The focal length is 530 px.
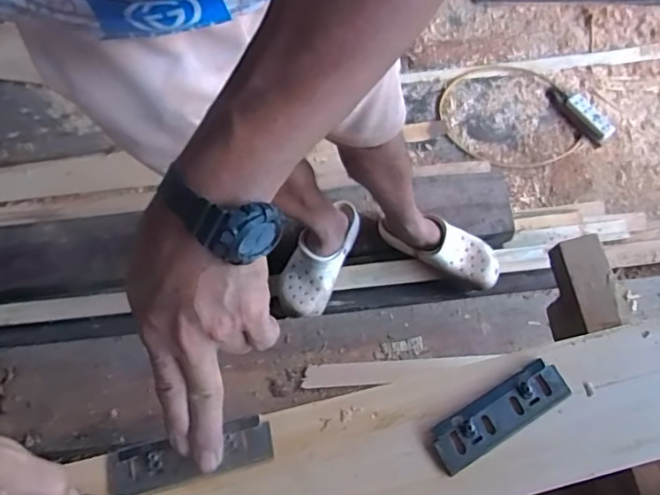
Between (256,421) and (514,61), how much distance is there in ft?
4.638

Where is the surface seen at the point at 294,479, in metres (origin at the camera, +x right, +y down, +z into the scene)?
(-0.023, 0.163, 0.377)

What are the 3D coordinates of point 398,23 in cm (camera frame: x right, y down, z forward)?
(3.9, -12.3, 29.2)

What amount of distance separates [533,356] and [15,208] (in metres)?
1.413

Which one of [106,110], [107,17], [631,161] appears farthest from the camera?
[631,161]

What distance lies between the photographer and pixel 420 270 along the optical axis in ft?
3.958

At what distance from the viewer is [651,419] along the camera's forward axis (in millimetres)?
360

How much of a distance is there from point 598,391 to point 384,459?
6.56 inches

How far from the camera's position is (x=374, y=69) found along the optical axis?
1.011 feet

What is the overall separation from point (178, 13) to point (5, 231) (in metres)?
1.120

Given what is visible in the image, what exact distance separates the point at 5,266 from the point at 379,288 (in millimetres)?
839

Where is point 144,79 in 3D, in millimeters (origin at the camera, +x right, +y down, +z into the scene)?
(-160, -148, 496)

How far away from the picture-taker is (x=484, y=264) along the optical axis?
112.4 centimetres

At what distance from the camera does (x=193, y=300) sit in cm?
35.1

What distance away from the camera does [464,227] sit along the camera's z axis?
1222 mm

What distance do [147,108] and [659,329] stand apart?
1.587 feet

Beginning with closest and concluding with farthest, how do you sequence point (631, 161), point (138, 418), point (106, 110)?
point (106, 110) → point (138, 418) → point (631, 161)

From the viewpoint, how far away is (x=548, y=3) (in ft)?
5.061

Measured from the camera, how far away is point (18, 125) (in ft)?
5.006

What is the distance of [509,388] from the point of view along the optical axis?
378 millimetres

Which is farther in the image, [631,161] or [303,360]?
[631,161]

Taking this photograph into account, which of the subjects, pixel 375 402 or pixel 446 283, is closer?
pixel 375 402

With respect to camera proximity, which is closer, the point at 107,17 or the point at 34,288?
the point at 107,17
